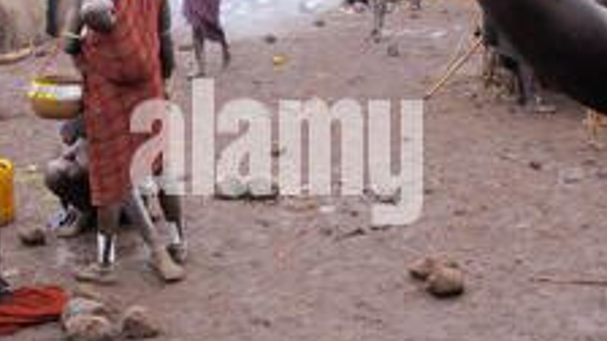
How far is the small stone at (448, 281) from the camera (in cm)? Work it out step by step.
Endpoints: (425, 283), (466, 283)
Real size ≈ 19.9 cm
Apparent size = 466 - 425 = 41 px
Focal length ≈ 1020 px
Depth = focal length * real size / apparent size = 1020 * 19.9 / 41 = 495.1 cm
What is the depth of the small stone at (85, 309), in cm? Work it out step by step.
Endpoints: (60, 318), (110, 310)
Real size ≈ 23.4 cm
Apparent size = sqrt((110 - 60)^2 + (318 - 310)^2) = 51 px
Depth = focal length * real size / apparent size = 1020 * 23.4 / 51 = 468.0 cm
